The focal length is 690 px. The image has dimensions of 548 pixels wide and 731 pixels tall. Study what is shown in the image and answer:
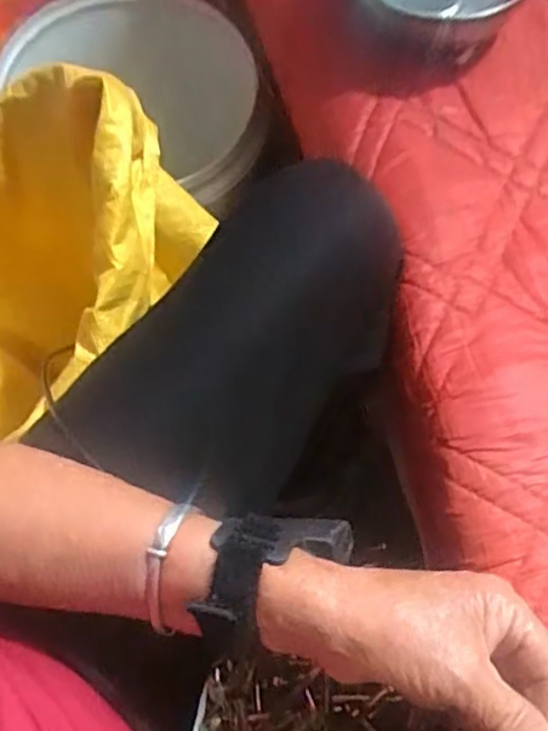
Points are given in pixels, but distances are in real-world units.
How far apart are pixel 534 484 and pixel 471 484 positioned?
0.04 metres

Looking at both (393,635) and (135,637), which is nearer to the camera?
(393,635)

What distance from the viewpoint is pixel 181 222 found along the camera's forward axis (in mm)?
597

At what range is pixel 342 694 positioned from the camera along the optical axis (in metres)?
0.63

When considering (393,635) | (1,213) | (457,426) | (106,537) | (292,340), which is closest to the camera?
(393,635)

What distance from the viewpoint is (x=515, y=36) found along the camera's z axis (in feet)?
1.75

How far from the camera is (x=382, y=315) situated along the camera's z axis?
45.4cm

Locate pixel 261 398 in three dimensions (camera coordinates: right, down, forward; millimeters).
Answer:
(-7, 25, 465)

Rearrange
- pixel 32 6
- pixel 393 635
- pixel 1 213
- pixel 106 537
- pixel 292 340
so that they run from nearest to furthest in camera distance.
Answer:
pixel 393 635 < pixel 106 537 < pixel 292 340 < pixel 1 213 < pixel 32 6

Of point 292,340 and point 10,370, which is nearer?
point 292,340

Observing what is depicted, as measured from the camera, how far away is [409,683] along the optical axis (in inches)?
10.34

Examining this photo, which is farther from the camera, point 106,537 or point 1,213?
point 1,213

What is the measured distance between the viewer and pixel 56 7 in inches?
33.65

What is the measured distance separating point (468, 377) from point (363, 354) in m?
0.07

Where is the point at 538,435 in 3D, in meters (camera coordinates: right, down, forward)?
(0.158, 0.043, 0.398)

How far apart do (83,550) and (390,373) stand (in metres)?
0.23

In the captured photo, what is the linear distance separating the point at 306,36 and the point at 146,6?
398 mm

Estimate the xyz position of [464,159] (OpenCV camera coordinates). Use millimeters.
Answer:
(132, -136, 492)

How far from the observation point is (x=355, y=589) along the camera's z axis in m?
0.28

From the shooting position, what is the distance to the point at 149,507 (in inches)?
12.80

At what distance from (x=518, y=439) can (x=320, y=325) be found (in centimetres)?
14.4

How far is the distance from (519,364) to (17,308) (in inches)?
19.54

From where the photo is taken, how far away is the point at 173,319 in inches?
17.57
